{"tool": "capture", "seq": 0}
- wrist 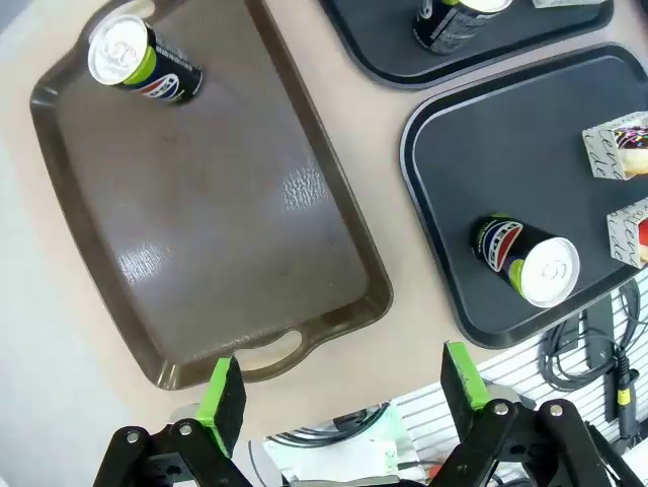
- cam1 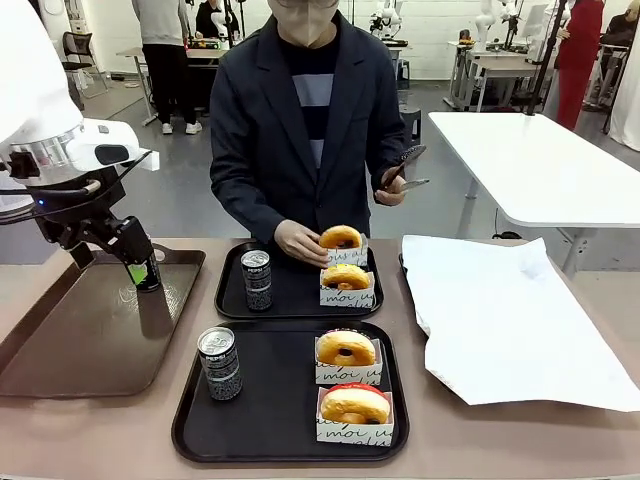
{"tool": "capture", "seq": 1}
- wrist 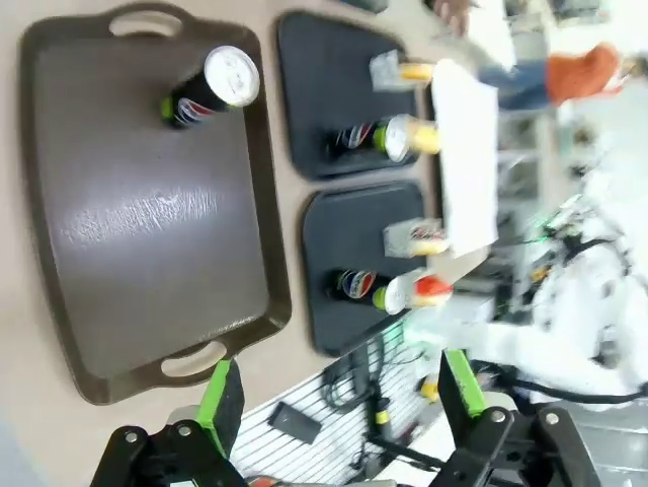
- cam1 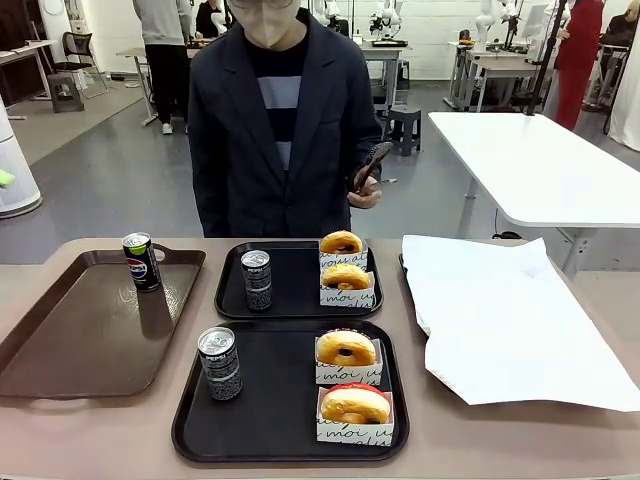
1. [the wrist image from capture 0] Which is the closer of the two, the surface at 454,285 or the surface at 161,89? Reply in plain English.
Measured from the camera, the closer of the surface at 454,285 and the surface at 161,89 is the surface at 161,89.
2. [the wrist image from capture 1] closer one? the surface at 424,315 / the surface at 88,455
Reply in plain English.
Out of the surface at 424,315 and the surface at 88,455, closest to the camera is the surface at 88,455.
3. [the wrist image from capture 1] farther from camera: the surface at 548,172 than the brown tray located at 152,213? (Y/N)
Y
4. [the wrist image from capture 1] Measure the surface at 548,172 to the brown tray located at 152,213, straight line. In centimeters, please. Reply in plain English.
Going straight from the surface at 548,172 to the brown tray located at 152,213 covers 257.5 cm.
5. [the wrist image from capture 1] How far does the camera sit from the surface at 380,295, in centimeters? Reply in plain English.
The depth of the surface at 380,295 is 48.4 cm.
